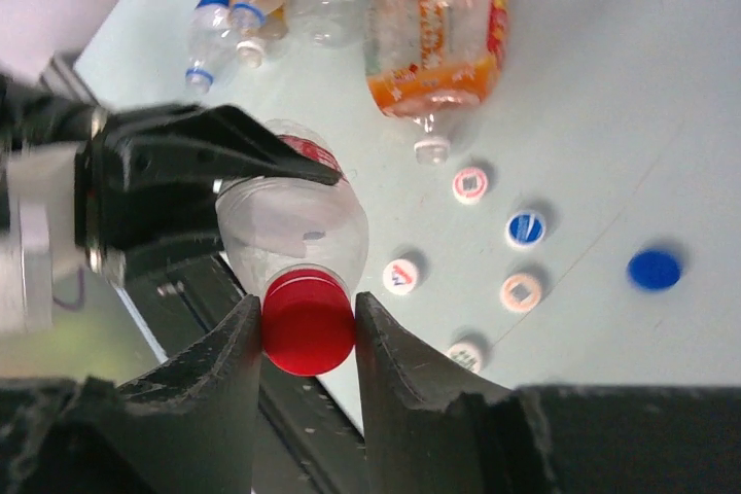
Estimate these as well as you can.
Of the two ends of the x-interval covering the bottle seen at x=292, y=221 and the blue cap seen at x=654, y=267, which, right or left, is set by the blue cap seen at x=654, y=267?
Right
If this image loads line by line from the bottom up, which of the bottle seen at x=292, y=221 or the small round red plastic cap seen at x=308, y=319 appears on screen first?
The small round red plastic cap
Towing the small round red plastic cap seen at x=308, y=319 and the blue cap seen at x=654, y=267 away from the lens together, is the small round red plastic cap seen at x=308, y=319 the trailing one?
Yes
If a robot cleared objects in order of distance from the camera, farthest first, would the small round red plastic cap seen at x=308, y=319 be cleared before the blue cap seen at x=654, y=267?
No
To slide the blue cap seen at x=654, y=267 to the nearest side edge of the photo, which way should it move, left or right?
Right
